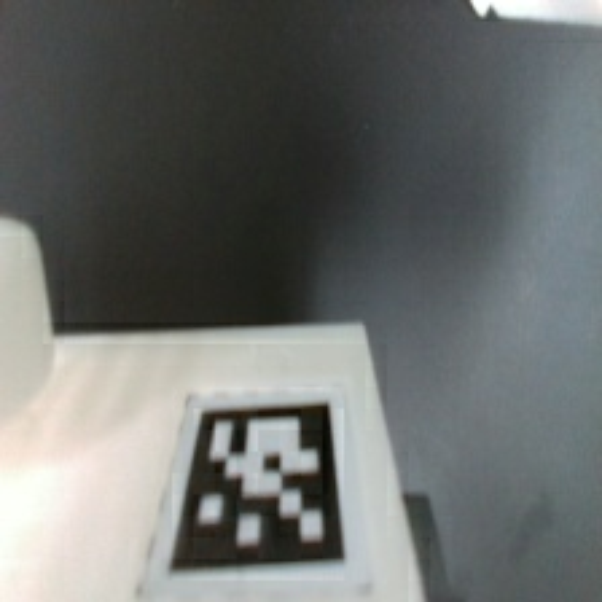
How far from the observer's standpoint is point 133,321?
0.349ft

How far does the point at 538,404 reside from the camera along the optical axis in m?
0.114

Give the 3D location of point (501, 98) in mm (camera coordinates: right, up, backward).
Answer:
(45, 25, -97)

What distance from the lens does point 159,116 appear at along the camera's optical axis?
9.6 centimetres

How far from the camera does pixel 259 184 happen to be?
100mm

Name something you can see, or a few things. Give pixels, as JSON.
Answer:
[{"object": "flat white panel", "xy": [108, 431]}]

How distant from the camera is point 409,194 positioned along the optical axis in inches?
3.99

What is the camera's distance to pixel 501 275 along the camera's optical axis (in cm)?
10.6

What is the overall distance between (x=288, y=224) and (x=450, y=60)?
4.2 centimetres

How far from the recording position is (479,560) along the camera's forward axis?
12.4 centimetres

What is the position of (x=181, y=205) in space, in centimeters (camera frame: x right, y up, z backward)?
(-2.9, 1.2, -10.1)

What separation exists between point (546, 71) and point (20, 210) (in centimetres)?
12.3

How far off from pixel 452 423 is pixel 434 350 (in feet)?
0.045

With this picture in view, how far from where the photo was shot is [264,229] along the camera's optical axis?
10.2cm

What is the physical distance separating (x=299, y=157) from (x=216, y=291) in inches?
1.10
